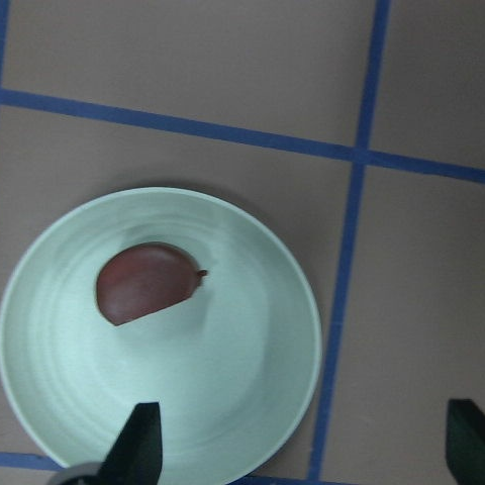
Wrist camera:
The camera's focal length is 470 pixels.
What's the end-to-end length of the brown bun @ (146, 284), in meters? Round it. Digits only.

0.06

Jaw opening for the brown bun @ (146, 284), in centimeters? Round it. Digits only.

4

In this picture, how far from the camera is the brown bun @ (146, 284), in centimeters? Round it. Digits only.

28

